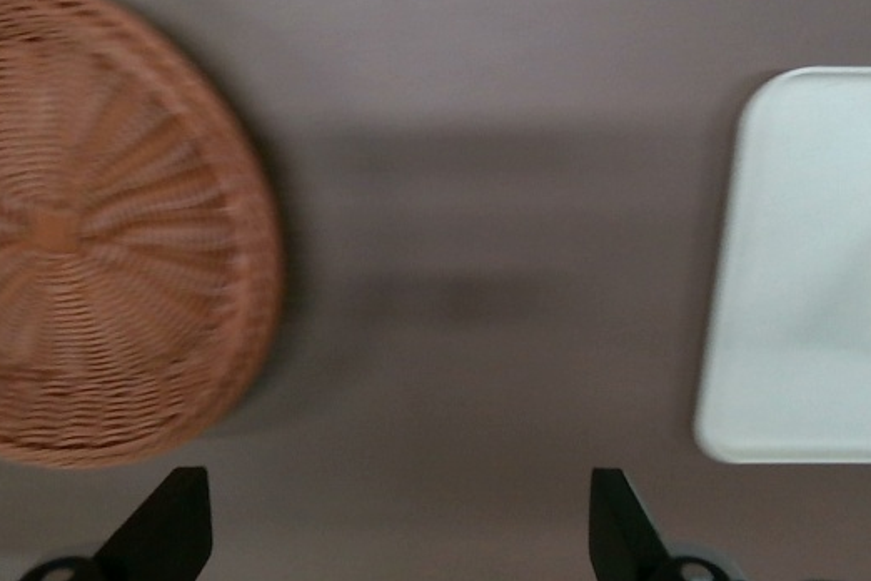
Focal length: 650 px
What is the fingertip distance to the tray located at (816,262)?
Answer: Around 13.8in
